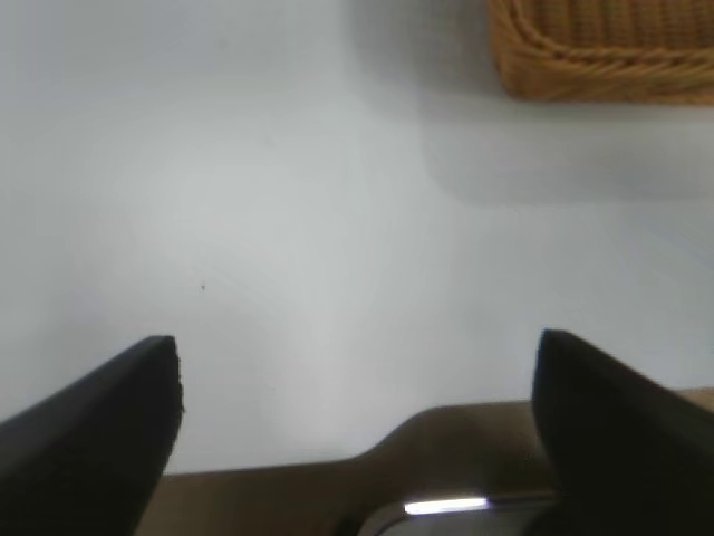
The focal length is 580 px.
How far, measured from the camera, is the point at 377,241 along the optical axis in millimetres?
344

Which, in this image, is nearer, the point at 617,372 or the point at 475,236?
the point at 617,372

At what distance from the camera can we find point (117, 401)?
9.5 centimetres

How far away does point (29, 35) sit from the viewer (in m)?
0.352

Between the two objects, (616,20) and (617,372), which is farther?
(616,20)

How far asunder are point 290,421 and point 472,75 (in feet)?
0.798

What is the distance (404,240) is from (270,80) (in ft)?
0.430

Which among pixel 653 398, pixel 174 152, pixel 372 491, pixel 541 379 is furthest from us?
pixel 174 152

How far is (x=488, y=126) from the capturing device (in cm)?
36.9

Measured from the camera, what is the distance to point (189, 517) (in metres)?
0.296

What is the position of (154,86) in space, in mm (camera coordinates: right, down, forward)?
(-128, -101, 353)

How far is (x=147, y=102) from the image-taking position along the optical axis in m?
0.350

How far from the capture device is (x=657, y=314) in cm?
35.0

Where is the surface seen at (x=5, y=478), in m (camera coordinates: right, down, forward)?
(-0.041, 0.026, 0.067)

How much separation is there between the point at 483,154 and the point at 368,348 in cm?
14.2

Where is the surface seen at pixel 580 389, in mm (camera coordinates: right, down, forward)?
(39, 24, 103)

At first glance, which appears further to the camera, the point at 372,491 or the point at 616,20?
the point at 616,20

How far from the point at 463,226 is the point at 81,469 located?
0.290 metres

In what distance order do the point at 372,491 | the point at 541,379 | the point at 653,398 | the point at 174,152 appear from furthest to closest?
the point at 174,152, the point at 372,491, the point at 541,379, the point at 653,398

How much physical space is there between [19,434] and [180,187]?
27.5cm

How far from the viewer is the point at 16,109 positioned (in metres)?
0.341

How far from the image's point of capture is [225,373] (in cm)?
31.6

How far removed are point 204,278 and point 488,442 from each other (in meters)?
0.183
